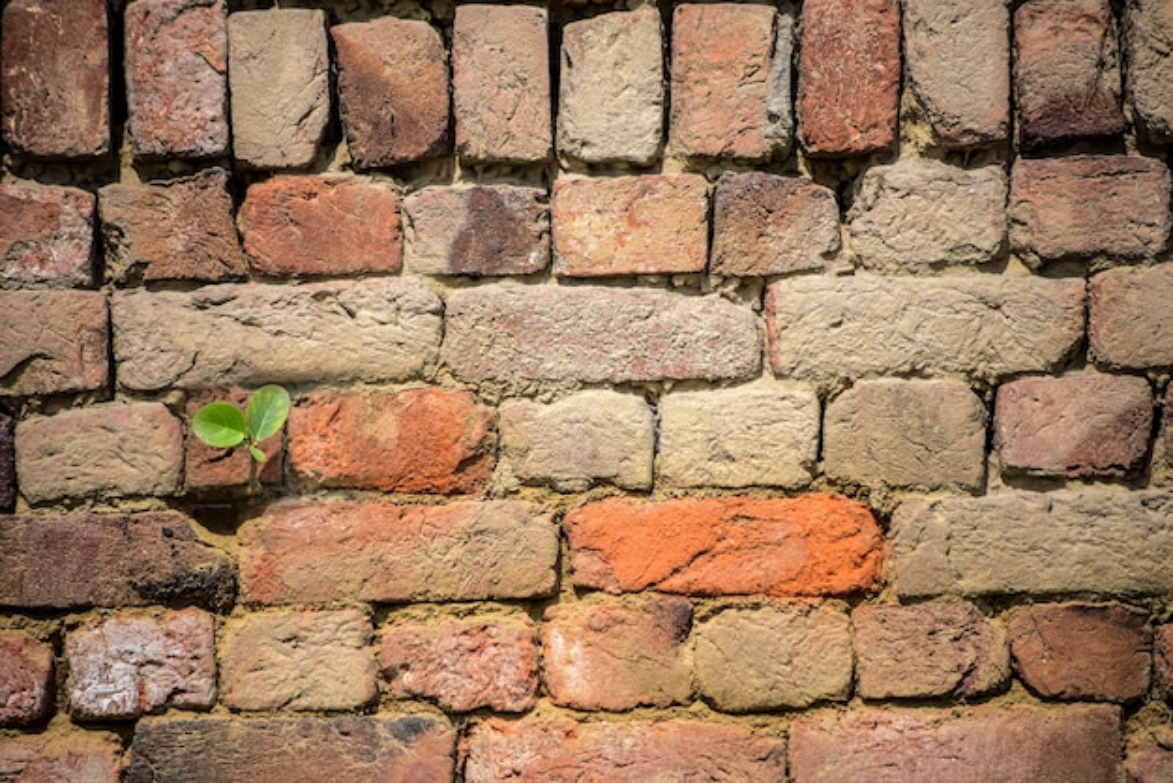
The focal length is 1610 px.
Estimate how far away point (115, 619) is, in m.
1.178
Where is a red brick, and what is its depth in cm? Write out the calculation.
Location: (398, 551)
Endpoints: (240, 555), (555, 551)
Span in the image = √((555 - 240)² + (555 - 551)²) = 315 px
Actual span ≈ 23.1 cm
Depth = focal length · actual span / span in the image = 1610 · 23.1 / 315 = 118.1 cm
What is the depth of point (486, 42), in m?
1.177
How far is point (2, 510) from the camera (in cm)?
118.3
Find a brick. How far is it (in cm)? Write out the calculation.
Location: (274, 334)
Endpoints: (117, 341), (439, 326)
Span in the image = √((439 - 117)² + (341 - 326)²) = 322 px
Actual span ≈ 23.7 cm
Depth = focal length · actual span / span in the image = 1610 · 23.7 / 322 = 118.5 cm
